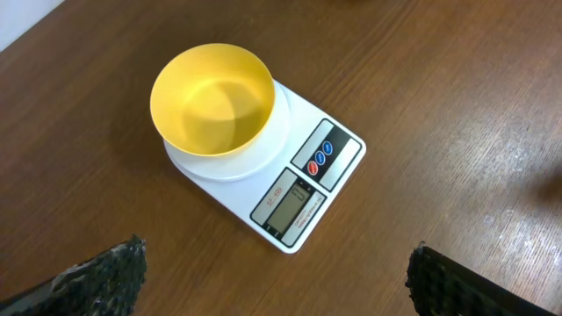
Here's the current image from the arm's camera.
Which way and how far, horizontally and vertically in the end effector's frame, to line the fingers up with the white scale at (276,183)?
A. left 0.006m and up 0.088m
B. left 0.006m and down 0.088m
B
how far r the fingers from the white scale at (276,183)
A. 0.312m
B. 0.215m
B
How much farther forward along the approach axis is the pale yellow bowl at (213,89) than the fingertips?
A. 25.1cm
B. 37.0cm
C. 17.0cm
A
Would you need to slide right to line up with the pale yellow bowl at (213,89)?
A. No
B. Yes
A
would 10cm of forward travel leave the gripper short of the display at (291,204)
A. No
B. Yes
B
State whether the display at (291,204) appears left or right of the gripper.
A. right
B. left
A
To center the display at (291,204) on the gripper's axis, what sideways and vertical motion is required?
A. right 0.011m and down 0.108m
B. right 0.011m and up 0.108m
A
